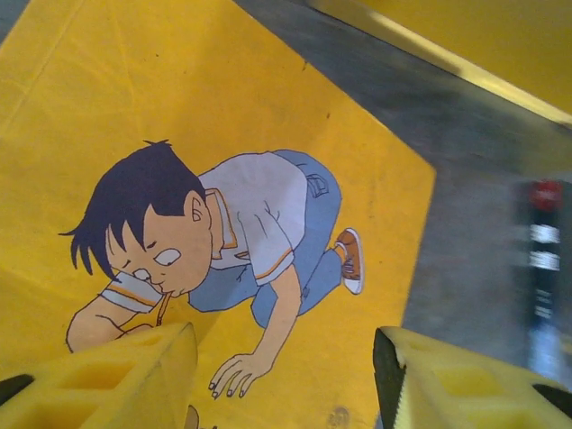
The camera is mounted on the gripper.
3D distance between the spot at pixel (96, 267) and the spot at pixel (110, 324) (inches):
0.6
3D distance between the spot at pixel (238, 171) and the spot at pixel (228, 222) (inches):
0.7
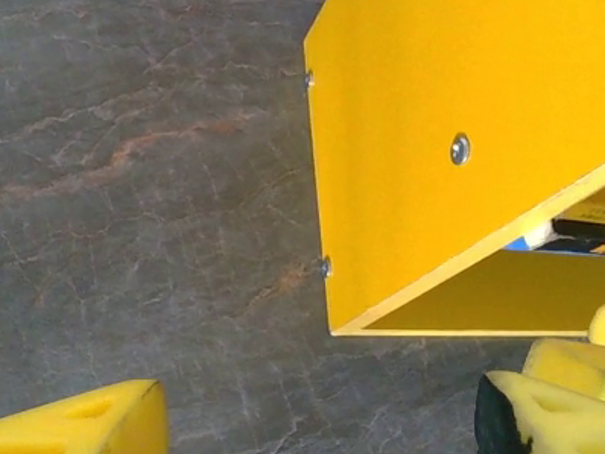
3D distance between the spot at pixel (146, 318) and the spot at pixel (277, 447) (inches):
3.5
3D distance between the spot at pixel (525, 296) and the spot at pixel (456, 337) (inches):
2.1
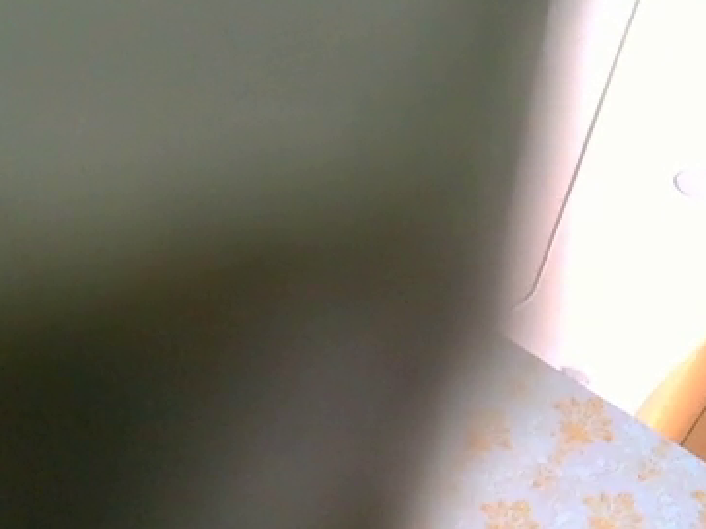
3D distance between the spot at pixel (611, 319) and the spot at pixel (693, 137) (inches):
36.7
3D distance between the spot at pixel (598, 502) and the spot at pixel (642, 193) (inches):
66.6
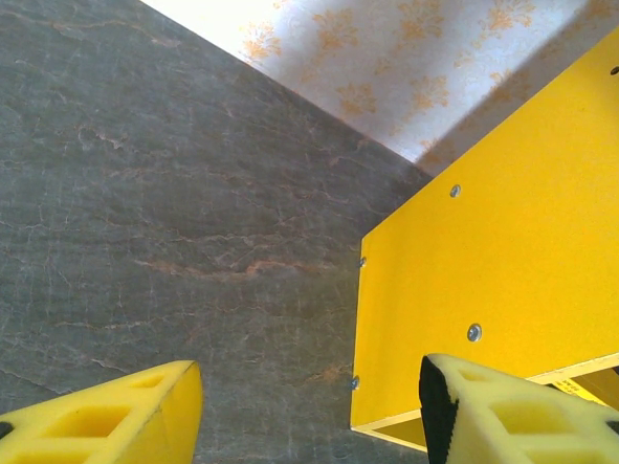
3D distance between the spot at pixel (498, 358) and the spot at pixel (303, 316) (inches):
6.9
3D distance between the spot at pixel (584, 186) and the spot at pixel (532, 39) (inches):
12.0
